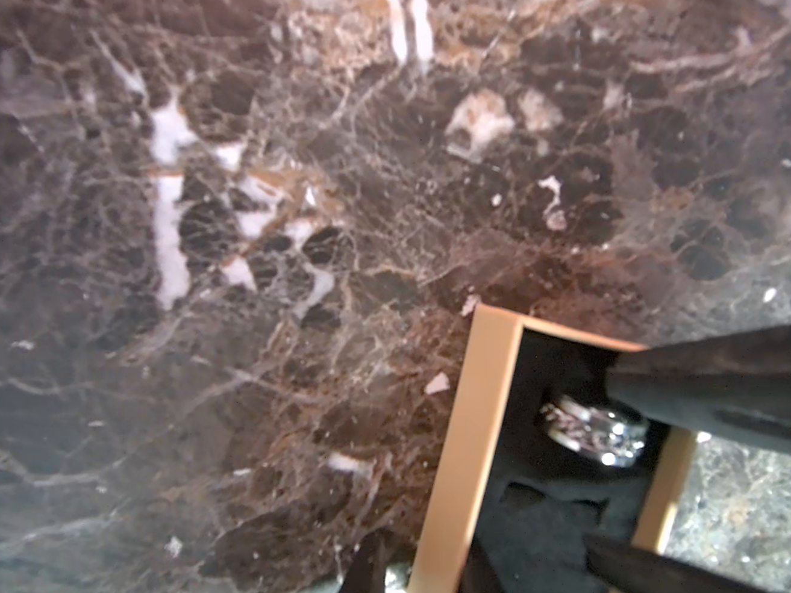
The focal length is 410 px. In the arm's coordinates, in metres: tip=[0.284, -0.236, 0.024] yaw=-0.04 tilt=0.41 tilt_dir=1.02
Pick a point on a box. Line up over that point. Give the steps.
Box: pixel (472, 448)
Where the gripper would land: (413, 545)
Offset right in the picture: about 0.012 m
Offset up in the picture: about 0.025 m
Picture right, in the arm's axes = (cos(yaw), sin(yaw)) = (cos(-0.04), sin(-0.04)) = (0.999, -0.040)
Picture up, in the arm's axes = (-sin(yaw), cos(yaw)) = (0.040, 0.999)
Move = offset right * picture right + offset up * picture up = 0.012 * (0.999, -0.040) + 0.025 * (0.040, 0.999) = (0.013, 0.024) m
New position = tip + move = (0.284, -0.236) + (0.013, 0.024) = (0.297, -0.212) m
Length of the move = sqrt(0.013^2 + 0.024^2) = 0.027 m
Lined up before moving (within 0.02 m)? 0.027 >= 0.02, so no
